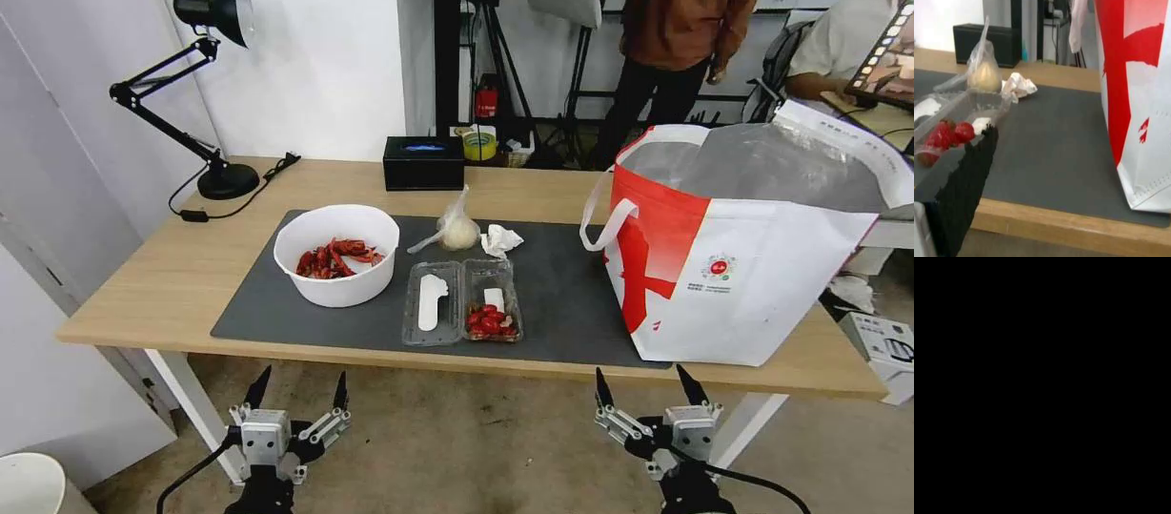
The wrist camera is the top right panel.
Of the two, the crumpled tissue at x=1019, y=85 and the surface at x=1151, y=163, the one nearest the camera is the surface at x=1151, y=163.
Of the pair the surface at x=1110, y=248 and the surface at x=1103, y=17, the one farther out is the surface at x=1103, y=17.
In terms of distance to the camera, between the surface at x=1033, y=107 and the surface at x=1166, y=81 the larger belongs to the surface at x=1033, y=107.
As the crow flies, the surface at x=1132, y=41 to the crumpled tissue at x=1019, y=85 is 13.1 inches.
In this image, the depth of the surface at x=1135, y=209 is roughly 9.4 inches.
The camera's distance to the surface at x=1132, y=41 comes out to 8.5 inches.
